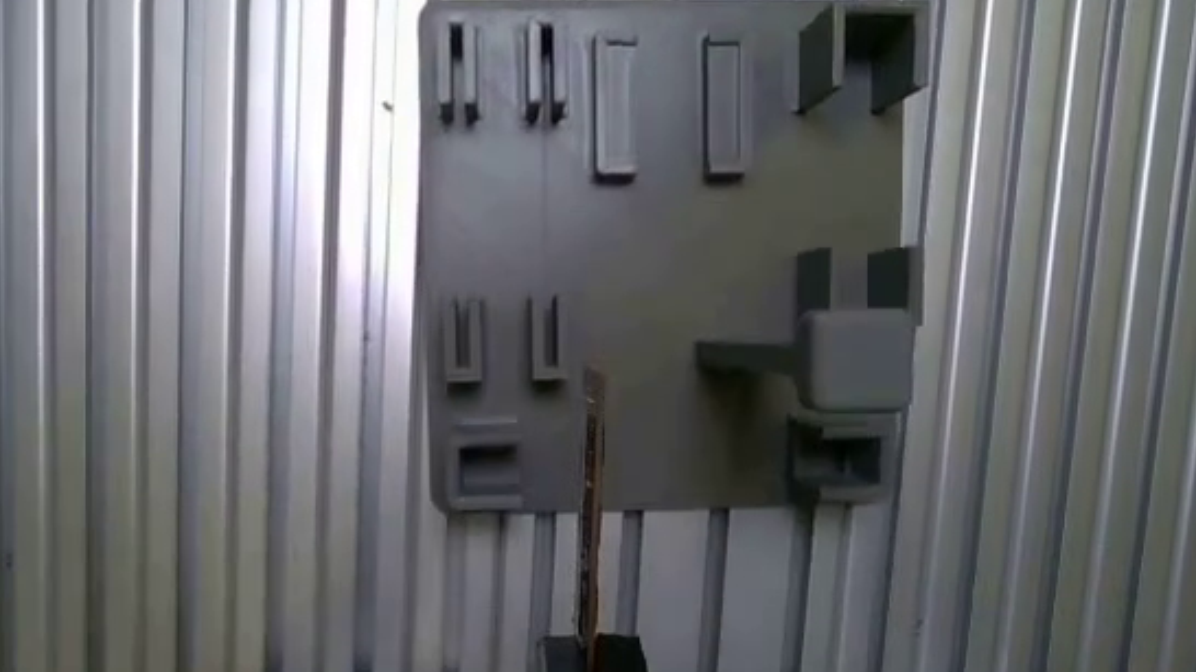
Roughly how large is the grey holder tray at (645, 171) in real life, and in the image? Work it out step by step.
Actual size ≈ 21.3 cm
Edge pixels: (673, 3), (673, 506)
Size in pixels = 506 − 3 = 503 px
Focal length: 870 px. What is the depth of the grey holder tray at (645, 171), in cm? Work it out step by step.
Depth = focal length × actual size / size in pixels = 870 × 21.3 / 503 = 36.8 cm
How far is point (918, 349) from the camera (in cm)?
38.7
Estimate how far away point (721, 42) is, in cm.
35.4
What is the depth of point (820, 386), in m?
0.241
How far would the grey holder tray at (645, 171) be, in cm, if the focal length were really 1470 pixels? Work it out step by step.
Depth = focal length × actual size / size in pixels = 1470 × 21.3 / 503 = 62.2 cm
